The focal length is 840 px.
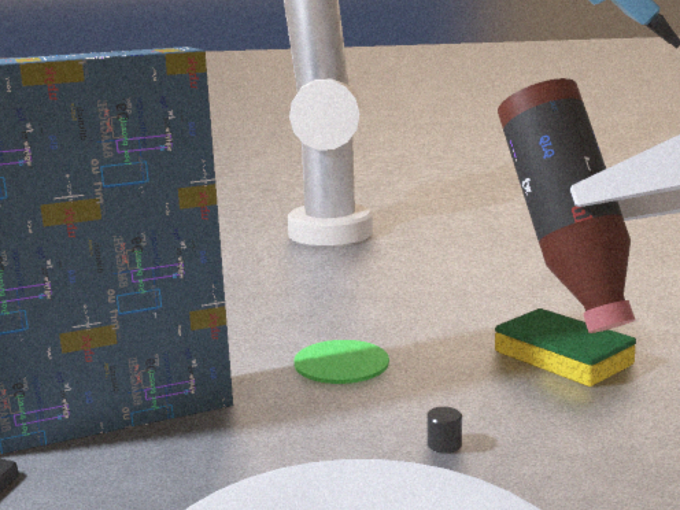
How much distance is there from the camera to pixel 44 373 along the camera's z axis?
2.085 feet

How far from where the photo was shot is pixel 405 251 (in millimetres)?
1109

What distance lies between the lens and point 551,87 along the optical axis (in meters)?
0.564

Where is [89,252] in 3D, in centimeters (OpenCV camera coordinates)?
(-18.9, -0.2, 62.4)

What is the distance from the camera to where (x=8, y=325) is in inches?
24.23

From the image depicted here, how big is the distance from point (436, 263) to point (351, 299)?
16.1 cm

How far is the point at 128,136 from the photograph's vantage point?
0.612m

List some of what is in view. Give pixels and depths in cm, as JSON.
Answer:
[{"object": "coaster", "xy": [342, 361], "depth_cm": 77.8}, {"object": "box", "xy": [70, 240], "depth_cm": 61.6}, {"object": "sponge", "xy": [565, 346], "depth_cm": 74.2}, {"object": "cylinder", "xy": [444, 429], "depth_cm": 62.0}]

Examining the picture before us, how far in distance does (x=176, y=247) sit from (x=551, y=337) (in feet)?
1.138

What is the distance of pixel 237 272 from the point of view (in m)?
1.049

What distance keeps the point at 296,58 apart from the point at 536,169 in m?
0.605

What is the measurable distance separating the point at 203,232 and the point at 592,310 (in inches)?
11.68

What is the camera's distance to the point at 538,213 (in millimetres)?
561

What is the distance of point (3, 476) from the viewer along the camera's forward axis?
1.936 ft

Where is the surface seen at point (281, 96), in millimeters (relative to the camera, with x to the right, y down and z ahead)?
(-196, -531, 2803)
